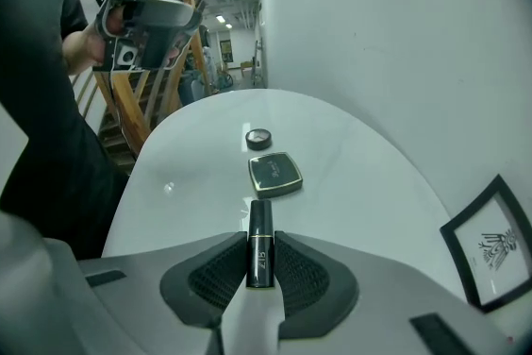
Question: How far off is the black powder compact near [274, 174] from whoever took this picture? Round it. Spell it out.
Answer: Nineteen centimetres

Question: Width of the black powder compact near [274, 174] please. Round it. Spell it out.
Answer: Seven centimetres

